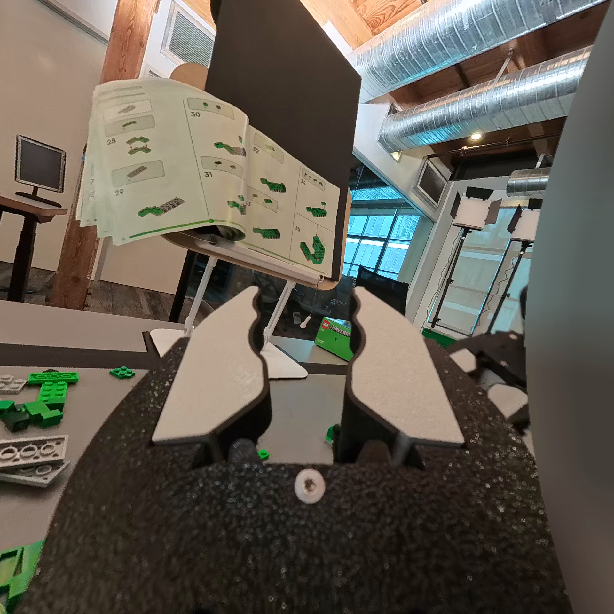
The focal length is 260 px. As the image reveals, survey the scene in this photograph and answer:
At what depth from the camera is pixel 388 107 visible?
309.8 cm

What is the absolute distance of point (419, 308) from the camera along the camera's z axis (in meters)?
4.54

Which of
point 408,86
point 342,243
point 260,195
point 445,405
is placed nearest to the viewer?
point 445,405

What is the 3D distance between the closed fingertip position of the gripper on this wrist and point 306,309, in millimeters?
3614

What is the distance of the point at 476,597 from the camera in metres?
0.04

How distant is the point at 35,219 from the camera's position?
1300 millimetres

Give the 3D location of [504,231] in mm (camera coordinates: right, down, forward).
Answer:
(3001, -1156, 3922)

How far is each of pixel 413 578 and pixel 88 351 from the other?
37.0 cm

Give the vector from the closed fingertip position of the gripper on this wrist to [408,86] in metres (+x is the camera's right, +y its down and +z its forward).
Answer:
(1.240, -2.685, 3.003)

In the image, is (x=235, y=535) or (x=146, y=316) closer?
(x=235, y=535)

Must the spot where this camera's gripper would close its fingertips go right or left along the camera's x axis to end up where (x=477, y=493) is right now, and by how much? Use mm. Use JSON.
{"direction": "right", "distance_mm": 34}

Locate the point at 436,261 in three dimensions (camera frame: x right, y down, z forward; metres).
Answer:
(2.236, -0.790, 4.432)

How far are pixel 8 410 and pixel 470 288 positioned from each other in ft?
16.00

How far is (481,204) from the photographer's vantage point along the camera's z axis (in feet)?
6.37

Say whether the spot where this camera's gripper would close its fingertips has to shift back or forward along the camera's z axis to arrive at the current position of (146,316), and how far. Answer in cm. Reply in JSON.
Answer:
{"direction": "forward", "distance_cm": 225.8}

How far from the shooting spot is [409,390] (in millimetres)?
73

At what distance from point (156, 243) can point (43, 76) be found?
1.68 meters

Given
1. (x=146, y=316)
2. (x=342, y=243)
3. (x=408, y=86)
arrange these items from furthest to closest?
(x=408, y=86) → (x=146, y=316) → (x=342, y=243)

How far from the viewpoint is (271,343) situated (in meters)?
0.55

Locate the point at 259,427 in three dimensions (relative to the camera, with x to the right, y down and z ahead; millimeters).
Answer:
(-14, 34, 74)

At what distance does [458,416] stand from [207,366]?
72 mm

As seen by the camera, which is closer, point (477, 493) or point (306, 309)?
point (477, 493)

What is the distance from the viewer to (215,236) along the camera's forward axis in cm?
32.2

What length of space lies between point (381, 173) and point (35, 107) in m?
3.67

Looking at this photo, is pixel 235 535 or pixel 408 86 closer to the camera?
pixel 235 535

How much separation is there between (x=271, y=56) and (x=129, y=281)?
141.29 inches

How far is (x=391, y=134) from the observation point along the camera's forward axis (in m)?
3.07
